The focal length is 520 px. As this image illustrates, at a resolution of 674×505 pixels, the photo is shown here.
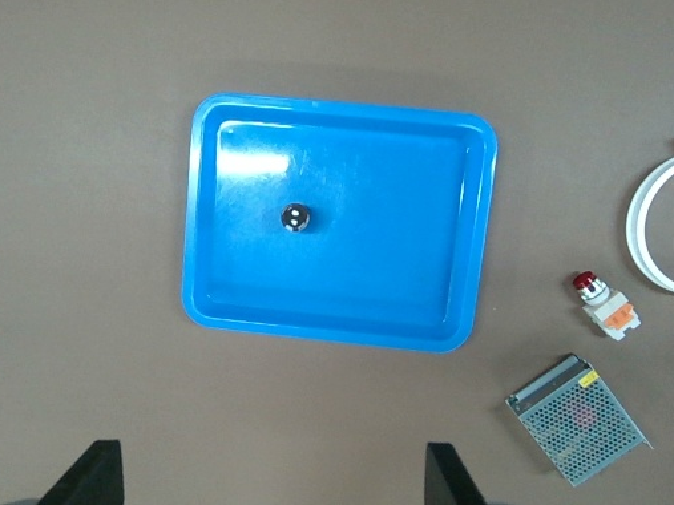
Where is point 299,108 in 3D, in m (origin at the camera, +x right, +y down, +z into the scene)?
(-0.041, -0.154, 0.559)

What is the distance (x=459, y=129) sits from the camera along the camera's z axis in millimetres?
571

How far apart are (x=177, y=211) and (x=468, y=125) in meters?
0.34

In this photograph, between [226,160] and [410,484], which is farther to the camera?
[410,484]

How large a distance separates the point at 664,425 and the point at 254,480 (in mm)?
502

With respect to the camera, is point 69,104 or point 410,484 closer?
point 69,104

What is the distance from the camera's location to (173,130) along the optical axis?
0.59 meters

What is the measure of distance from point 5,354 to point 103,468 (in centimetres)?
60.5

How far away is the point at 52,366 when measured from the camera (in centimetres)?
61.7

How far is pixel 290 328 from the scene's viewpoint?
585 mm

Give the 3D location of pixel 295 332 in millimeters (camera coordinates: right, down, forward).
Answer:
(-48, 92, 586)

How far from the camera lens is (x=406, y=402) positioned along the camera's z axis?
2.046 feet

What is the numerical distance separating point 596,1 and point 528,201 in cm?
22.1

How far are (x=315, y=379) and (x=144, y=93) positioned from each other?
1.283 ft

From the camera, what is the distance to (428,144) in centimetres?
59.3

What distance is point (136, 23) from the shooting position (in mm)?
580

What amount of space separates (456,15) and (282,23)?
19.1cm

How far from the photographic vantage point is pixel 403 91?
58.8 cm

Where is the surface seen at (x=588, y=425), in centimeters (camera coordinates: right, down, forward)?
(28.4, 19.7, 58.9)

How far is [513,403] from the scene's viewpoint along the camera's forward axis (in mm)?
607
